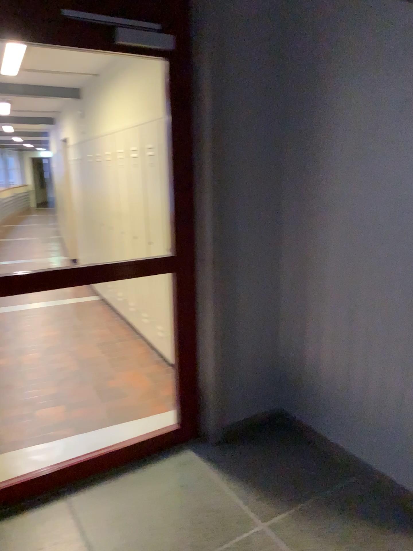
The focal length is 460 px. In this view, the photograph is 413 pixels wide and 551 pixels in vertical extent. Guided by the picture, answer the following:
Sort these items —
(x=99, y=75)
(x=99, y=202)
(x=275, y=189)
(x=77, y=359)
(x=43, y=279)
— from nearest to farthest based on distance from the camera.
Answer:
(x=43, y=279) → (x=275, y=189) → (x=77, y=359) → (x=99, y=75) → (x=99, y=202)

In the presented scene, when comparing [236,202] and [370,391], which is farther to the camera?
[236,202]

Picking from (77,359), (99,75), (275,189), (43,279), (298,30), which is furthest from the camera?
(99,75)

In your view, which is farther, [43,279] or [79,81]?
[79,81]

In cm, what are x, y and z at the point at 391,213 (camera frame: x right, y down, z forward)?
(80, -24, 196)

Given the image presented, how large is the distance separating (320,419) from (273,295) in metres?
0.74

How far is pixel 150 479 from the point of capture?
229 cm

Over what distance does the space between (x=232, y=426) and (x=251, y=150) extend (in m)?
1.59

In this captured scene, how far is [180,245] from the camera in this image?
2.38 m

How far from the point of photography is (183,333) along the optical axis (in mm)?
2471

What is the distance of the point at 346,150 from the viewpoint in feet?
6.98

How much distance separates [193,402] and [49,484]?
84cm

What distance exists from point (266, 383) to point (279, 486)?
0.70 meters

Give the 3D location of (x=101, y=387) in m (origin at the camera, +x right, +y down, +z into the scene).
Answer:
(-0.76, 0.85, 3.30)

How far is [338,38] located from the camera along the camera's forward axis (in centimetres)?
209

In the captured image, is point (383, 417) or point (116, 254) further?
point (116, 254)

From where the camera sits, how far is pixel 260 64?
2410mm

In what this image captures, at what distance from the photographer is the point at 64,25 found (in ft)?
6.30

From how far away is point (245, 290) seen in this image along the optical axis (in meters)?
2.61

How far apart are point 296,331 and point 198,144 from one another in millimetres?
1176

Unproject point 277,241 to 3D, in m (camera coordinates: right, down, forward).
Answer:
(0.42, -0.16, 2.65)

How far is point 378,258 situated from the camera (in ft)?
6.72

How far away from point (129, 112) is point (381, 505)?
313cm
